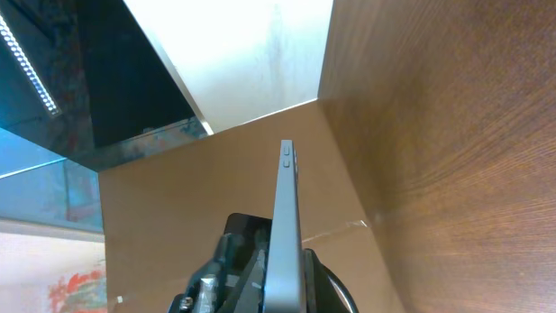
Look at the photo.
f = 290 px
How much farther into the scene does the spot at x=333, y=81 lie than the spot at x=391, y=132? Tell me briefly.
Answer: 0.22 m farther.
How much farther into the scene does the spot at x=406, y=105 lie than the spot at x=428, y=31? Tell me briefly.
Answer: 0.10 m farther.
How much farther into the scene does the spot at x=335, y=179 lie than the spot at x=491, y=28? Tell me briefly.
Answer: 0.59 m farther.
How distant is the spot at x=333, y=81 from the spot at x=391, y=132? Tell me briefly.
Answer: approx 0.27 m
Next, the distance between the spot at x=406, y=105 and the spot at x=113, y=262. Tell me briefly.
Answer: Around 0.89 m, point to point.
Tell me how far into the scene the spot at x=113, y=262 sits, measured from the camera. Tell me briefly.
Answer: Around 0.86 m.
